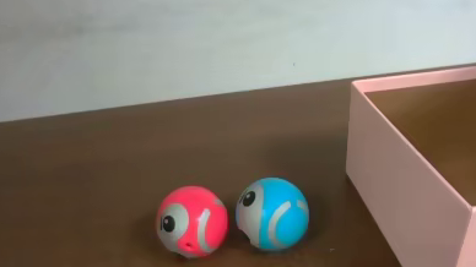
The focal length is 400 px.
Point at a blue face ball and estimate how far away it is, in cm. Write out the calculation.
Pixel: (271, 208)
Endpoints: (250, 186), (297, 241)
Size in pixels = √((297 - 250)² + (241 - 186)²) = 72 px
Real size ≈ 5.6 cm
Distance = focal length · real size / size in pixels = 400 · 5.6 / 72 = 31.1 cm
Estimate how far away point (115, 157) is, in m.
0.488
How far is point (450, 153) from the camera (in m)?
0.421
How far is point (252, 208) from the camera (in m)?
0.308
